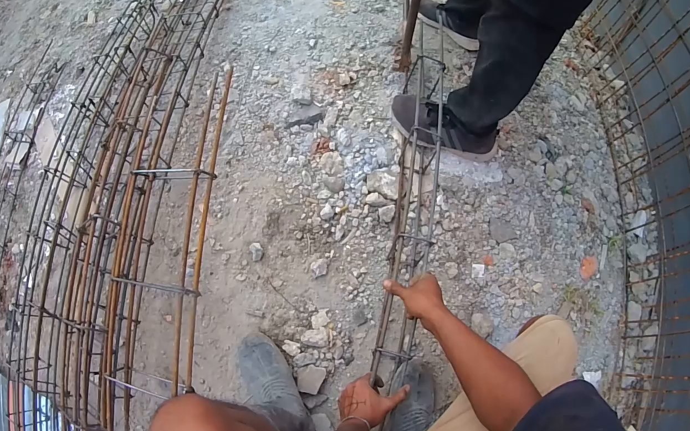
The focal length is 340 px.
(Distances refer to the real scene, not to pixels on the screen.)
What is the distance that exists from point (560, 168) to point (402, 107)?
0.463 m

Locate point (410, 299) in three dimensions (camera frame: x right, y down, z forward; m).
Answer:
(0.107, 0.133, 0.527)

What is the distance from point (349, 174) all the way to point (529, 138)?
1.667 ft

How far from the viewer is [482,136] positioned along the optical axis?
2.207ft

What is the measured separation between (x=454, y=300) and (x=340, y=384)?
303mm

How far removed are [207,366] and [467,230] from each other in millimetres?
658

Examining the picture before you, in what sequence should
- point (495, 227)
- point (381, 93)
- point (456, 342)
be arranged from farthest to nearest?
point (381, 93) → point (495, 227) → point (456, 342)

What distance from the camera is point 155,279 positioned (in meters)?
0.701

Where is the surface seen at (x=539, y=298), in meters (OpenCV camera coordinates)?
(0.466, 0.192, 0.695)

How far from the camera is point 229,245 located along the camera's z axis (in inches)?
29.08

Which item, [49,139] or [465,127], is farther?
[49,139]

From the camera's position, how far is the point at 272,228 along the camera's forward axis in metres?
0.752

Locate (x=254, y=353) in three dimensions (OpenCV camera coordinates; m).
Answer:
(-0.170, 0.271, 0.609)

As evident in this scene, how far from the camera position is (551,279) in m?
0.710

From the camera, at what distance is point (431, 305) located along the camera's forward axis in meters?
0.493

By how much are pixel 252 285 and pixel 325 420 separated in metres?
0.337

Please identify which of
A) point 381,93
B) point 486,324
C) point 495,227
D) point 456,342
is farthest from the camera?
point 381,93

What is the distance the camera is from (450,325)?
446 mm

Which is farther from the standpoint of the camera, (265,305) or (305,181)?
(305,181)

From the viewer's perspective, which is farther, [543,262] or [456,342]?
[543,262]

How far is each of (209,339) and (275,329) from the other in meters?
0.154

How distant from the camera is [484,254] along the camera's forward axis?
2.394ft

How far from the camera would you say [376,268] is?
727 millimetres
